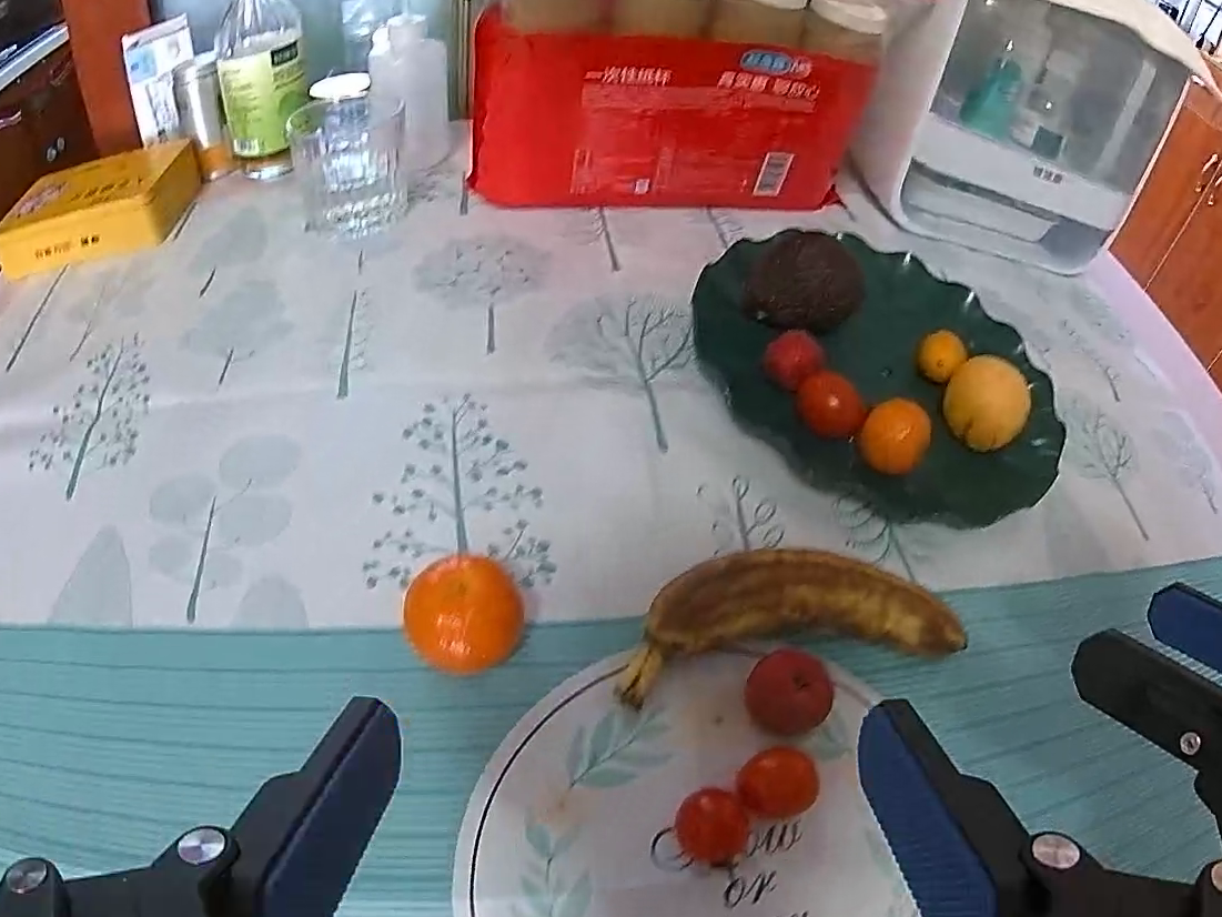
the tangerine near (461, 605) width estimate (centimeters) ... 5
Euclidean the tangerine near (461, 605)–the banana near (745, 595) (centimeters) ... 11
